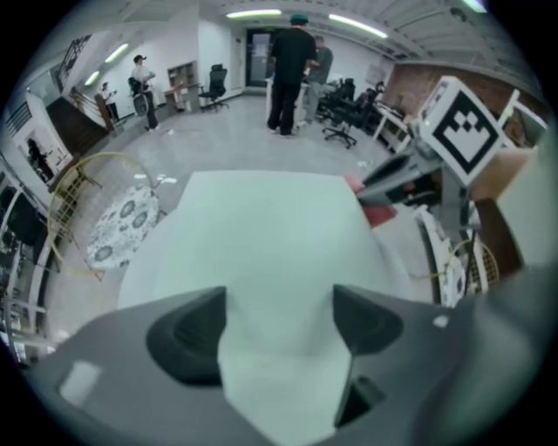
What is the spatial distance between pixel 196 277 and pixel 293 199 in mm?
111

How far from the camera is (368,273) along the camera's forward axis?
10.2cm

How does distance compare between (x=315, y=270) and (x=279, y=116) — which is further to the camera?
(x=279, y=116)

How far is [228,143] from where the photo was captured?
4.961ft

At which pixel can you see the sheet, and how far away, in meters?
(270, 234), 0.111 meters

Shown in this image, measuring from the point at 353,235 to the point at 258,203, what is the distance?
0.096m

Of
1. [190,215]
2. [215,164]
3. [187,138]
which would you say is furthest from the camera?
[187,138]

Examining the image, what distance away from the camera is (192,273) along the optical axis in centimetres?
9.4

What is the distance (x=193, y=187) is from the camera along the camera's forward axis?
0.425ft

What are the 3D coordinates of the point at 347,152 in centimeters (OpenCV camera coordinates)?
(110.2, -119.0, 187.5)

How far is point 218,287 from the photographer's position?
83mm

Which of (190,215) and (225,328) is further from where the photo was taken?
(190,215)

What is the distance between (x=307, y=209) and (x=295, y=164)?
1.480 meters

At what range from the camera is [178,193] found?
1.008 m

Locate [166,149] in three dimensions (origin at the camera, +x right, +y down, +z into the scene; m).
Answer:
(-1.614, -1.056, 1.356)

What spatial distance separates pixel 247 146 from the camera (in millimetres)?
1502

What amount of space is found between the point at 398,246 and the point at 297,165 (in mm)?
1412

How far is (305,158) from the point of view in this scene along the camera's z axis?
1529 millimetres
